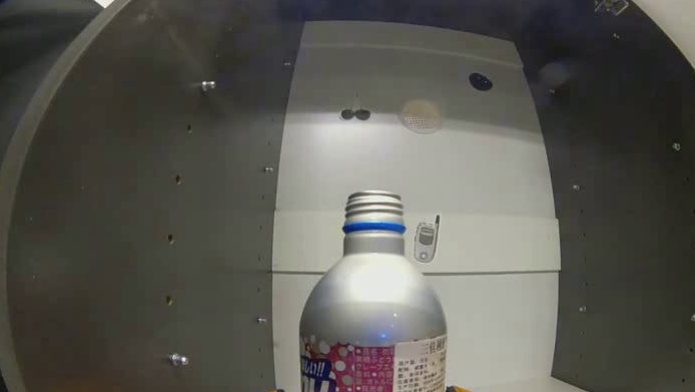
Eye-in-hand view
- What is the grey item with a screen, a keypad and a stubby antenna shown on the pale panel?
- It is a picture of an old-style mobile phone.
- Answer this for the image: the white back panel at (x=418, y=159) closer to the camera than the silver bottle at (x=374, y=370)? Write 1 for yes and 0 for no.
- 0
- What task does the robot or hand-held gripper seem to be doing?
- It seems to be holding or grasping a bottle.
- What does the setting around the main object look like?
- It looks like the inside of a cabinet or shelf unit, with dark side walls and pale panels at the back.
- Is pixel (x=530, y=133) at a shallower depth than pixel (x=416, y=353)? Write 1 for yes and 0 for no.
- 0
